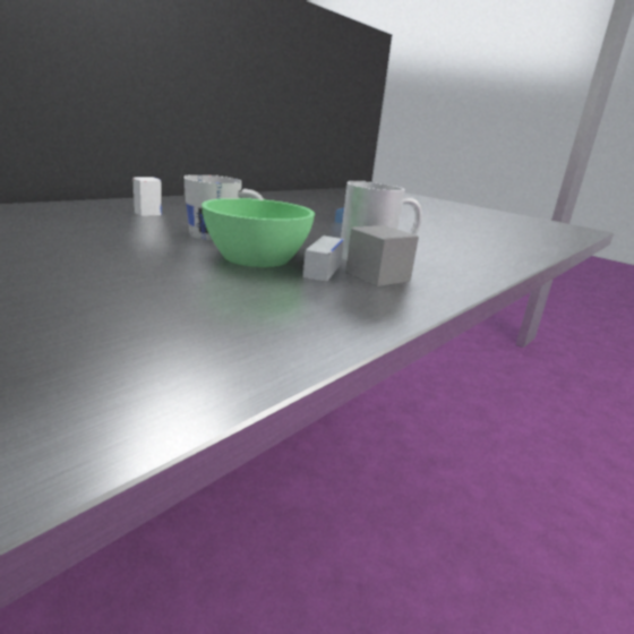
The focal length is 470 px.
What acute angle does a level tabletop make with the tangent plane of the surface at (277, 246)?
approximately 65 degrees
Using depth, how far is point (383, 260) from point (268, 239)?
approximately 126 mm
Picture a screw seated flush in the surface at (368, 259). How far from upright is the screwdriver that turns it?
approximately 90 degrees
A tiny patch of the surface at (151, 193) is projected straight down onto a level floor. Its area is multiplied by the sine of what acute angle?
approximately 0 degrees
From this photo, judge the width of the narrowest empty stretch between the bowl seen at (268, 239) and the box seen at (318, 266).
approximately 14 mm
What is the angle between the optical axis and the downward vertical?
approximately 68 degrees
